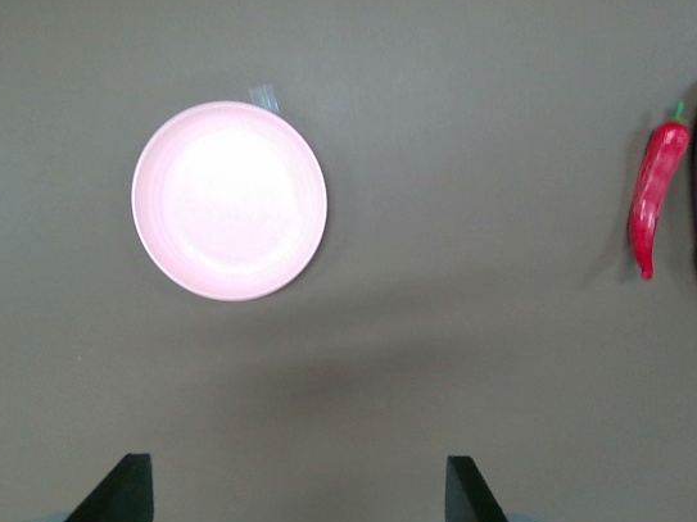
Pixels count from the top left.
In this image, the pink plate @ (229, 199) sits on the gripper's left.
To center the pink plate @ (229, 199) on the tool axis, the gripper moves 97mm to the left and 113mm up.
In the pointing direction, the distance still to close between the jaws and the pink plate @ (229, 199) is 362mm.
